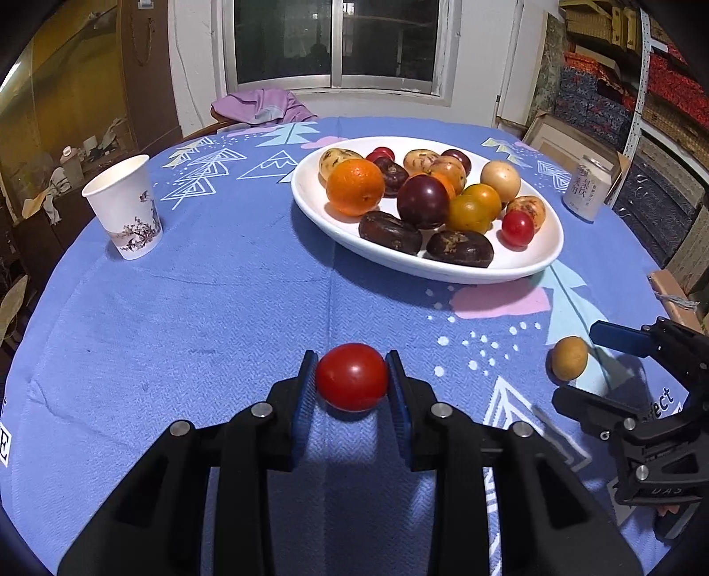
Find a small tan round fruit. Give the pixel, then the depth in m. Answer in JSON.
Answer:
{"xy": [569, 358], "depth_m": 0.122}

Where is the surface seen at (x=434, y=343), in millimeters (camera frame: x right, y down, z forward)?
(49, 30, 153)

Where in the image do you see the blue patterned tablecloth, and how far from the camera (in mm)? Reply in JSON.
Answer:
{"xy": [200, 310], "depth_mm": 163}

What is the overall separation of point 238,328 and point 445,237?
0.143m

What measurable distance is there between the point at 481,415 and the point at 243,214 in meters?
0.253

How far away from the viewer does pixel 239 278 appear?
18.4 cm

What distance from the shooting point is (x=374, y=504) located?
0.095 meters

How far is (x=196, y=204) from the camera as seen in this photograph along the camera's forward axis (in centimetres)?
25.9

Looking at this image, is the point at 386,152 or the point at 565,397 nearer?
the point at 565,397

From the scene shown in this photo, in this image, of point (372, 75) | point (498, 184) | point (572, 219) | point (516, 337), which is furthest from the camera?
point (372, 75)

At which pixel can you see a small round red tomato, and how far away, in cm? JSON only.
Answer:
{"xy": [351, 377], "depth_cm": 10.2}

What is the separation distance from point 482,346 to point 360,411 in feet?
0.299

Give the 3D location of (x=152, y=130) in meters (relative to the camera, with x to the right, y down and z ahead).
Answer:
(-0.827, -0.677, 0.757)

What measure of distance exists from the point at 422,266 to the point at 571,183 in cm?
35.5

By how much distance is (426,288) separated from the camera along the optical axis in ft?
0.599

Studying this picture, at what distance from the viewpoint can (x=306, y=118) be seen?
80.9 centimetres

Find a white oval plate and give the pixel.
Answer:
(310,200)

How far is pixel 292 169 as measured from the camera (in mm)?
309

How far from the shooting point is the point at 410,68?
104.7 cm

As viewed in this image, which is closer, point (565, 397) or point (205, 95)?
point (565, 397)

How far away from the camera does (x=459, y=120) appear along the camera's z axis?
1.165 meters
